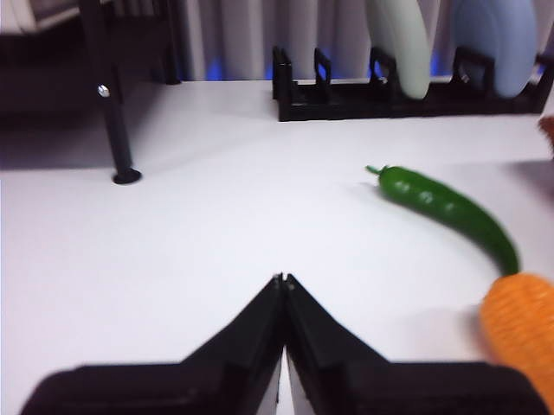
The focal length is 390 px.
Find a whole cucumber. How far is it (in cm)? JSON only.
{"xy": [449, 213], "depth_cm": 33.4}
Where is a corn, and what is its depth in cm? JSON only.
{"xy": [525, 334], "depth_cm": 19.9}
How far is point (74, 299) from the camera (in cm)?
26.8
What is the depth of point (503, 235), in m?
0.31
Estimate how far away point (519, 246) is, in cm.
32.6
